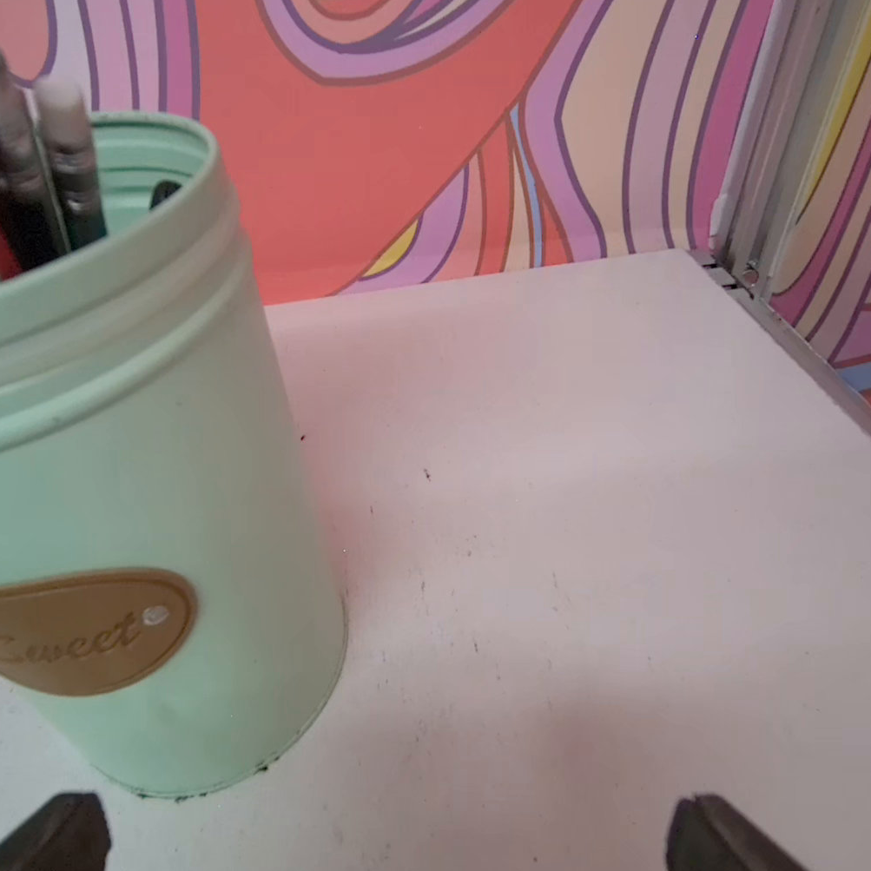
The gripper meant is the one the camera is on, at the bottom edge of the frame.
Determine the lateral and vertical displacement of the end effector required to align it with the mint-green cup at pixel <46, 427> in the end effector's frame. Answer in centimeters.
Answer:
5.9 centimeters to the left, 5.4 centimeters up
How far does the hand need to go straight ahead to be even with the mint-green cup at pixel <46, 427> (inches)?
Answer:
1.1 inches
